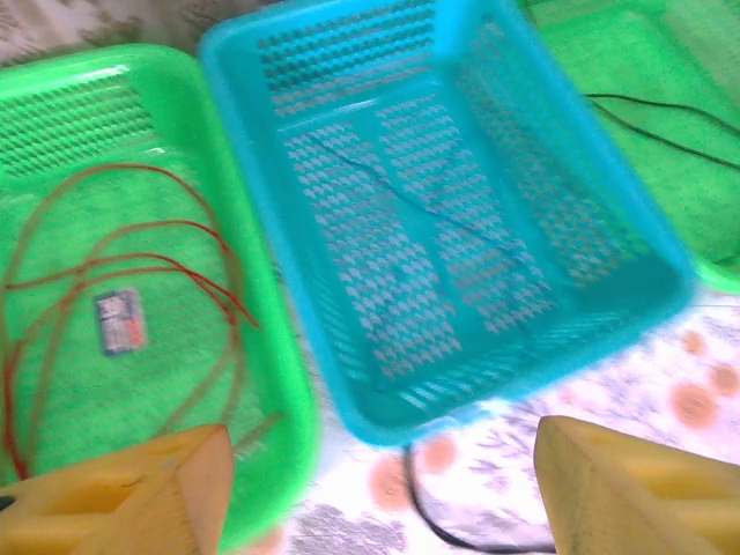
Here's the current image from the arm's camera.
Prompt: left/right + up/down from the tool axis to the blue basket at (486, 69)
Give it in cm.
Response: 10.2 right, then 6.4 up

Prompt: Is the blue basket beyond where the jaws end up after a 27cm advance along their pointing direction? (yes/no)
Response: Yes

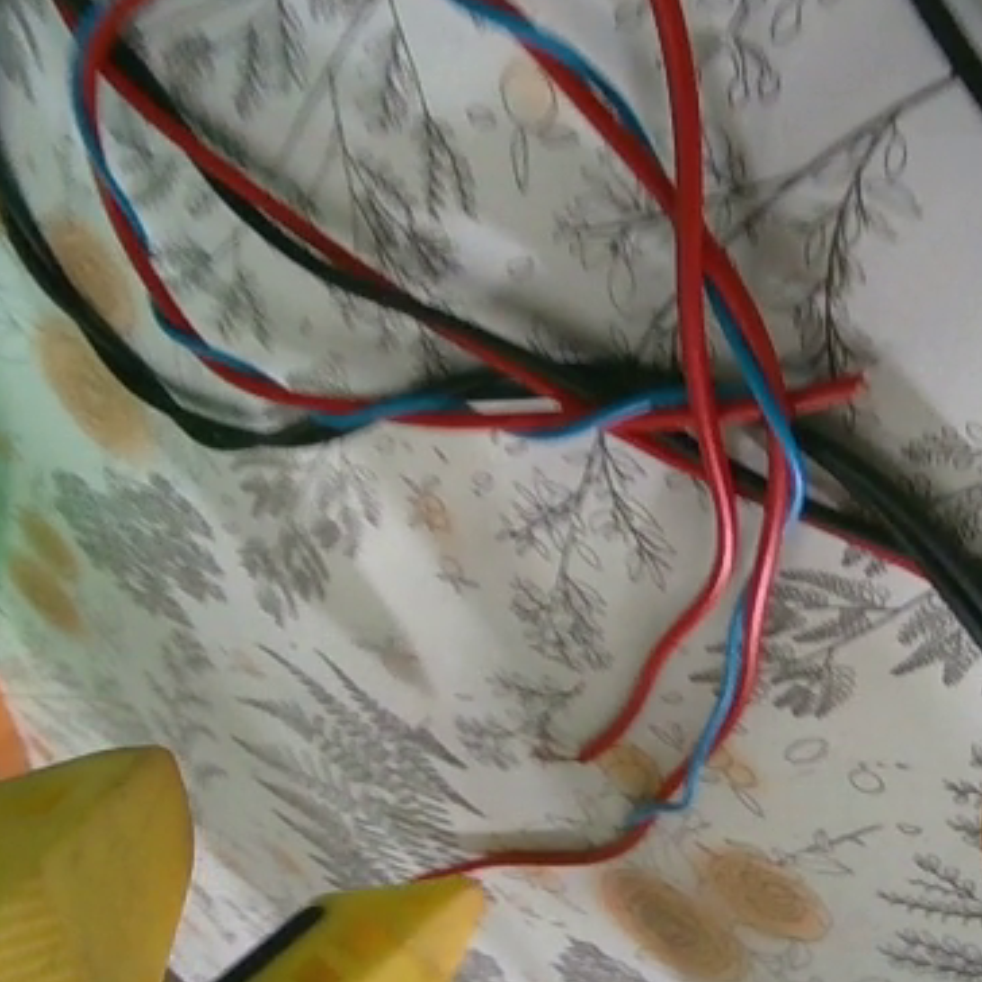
Prompt: left/right + up/down from the tool axis to the knot at (691, 389)
Give it in cm.
Response: 1.4 right, then 1.3 up

Prompt: Is the knot at (691, 389) beyond where the jaws end up after a 3.8cm advance along their pointing direction? (yes/no)
Response: Yes

